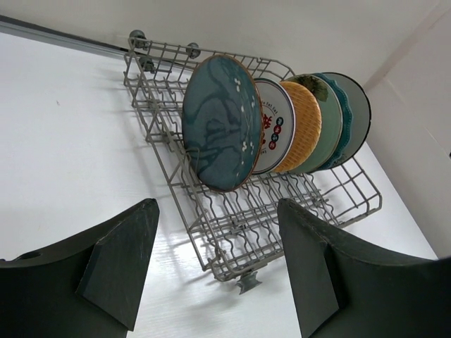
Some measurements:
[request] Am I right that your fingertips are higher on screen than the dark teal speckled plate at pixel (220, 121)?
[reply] no
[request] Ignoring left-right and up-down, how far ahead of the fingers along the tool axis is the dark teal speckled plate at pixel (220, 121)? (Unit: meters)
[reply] approximately 0.249 m
